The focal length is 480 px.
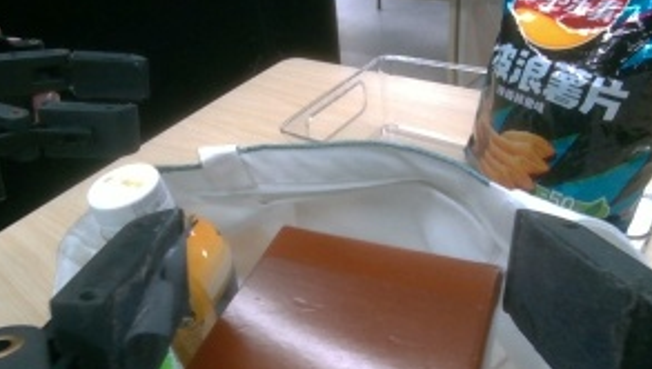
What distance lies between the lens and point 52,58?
0.251m

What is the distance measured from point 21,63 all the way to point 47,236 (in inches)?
9.88

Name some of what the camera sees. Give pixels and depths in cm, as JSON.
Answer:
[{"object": "bottle", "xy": [125, 192], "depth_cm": 18.2}, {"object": "tote bag", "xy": [366, 190], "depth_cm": 25.2}, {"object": "brown box", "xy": [354, 338], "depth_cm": 9.2}]

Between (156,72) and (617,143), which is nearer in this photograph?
(617,143)

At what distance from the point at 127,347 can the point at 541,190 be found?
30.3cm

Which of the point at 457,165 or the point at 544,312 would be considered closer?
the point at 544,312

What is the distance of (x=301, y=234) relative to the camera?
0.115 meters

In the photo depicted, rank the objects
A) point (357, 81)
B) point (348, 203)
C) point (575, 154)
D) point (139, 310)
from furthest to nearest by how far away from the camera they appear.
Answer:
point (357, 81) > point (575, 154) > point (348, 203) > point (139, 310)

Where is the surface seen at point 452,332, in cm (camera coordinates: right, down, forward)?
(2.4, 2.8, 9.1)

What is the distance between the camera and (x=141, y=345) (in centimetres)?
7.5

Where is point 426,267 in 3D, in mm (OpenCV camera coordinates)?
(21, 18, 104)

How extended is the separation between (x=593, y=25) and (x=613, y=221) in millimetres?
123

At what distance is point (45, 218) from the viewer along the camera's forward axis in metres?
0.463

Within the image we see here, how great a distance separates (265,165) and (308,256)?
15.5cm

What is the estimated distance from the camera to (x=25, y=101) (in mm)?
252

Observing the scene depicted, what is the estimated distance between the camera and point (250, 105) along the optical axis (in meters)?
0.597

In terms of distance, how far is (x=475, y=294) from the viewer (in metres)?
0.089

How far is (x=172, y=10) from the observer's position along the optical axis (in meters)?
1.334
